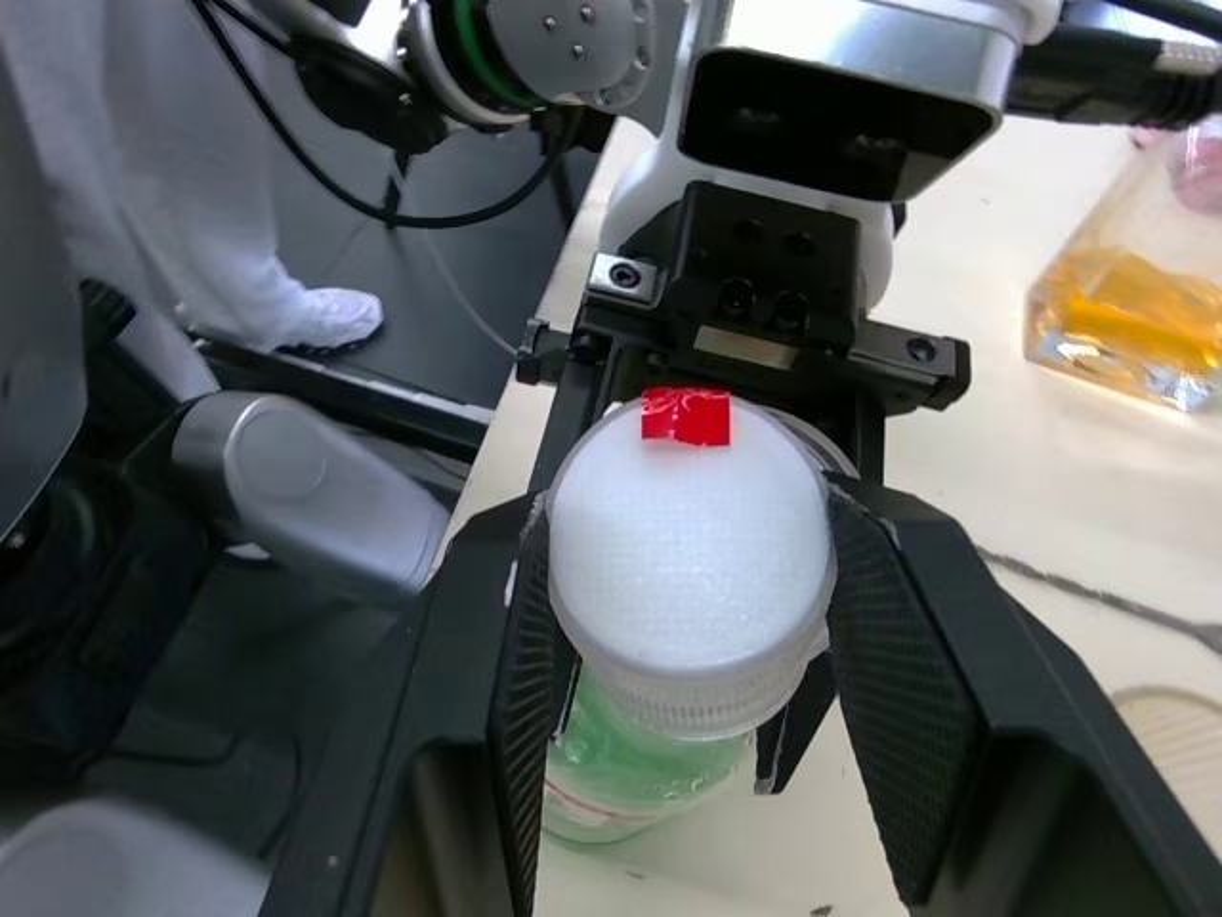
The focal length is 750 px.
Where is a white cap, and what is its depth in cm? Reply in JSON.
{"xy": [694, 558], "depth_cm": 9.0}
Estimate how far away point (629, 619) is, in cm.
8.9
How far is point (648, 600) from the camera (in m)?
0.089
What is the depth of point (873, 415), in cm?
14.0
